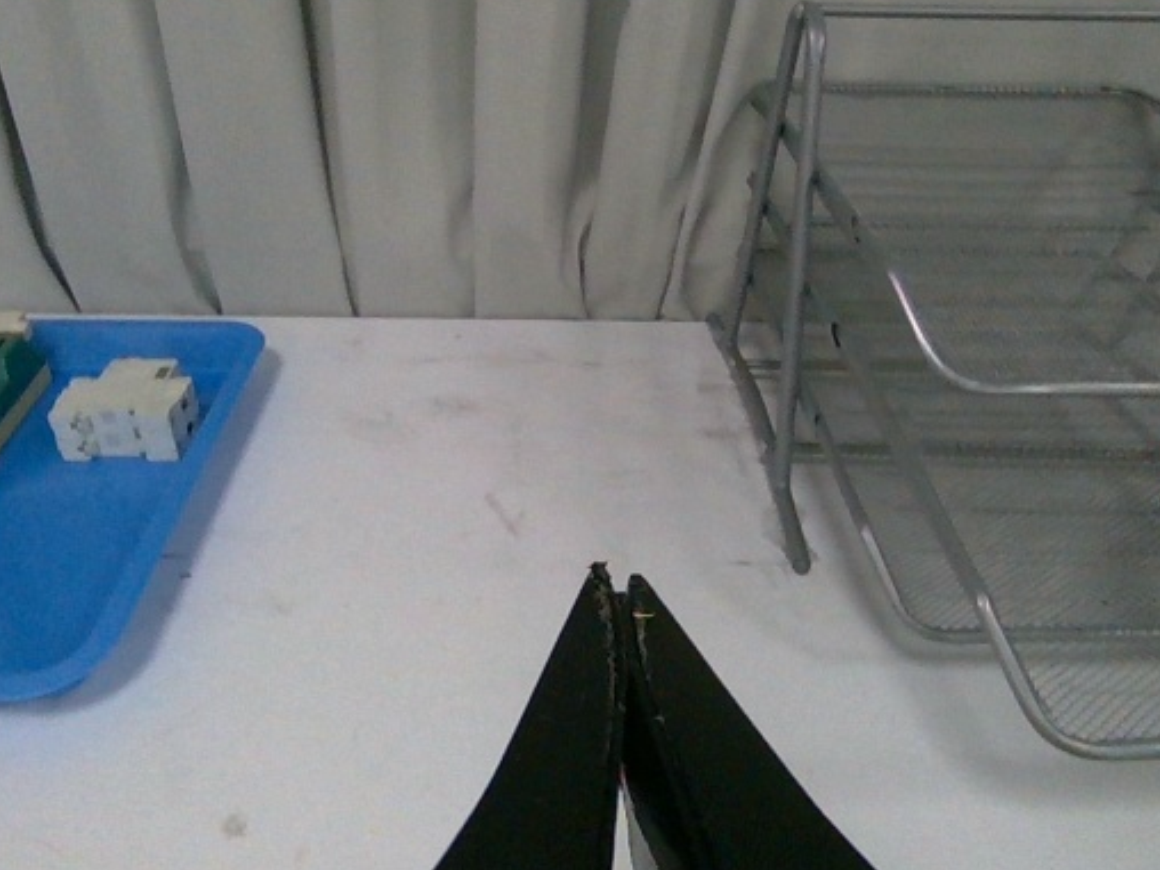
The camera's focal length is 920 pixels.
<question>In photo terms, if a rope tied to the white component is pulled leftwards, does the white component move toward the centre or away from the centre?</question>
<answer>away from the centre</answer>
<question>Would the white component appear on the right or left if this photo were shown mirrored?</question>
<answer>right</answer>
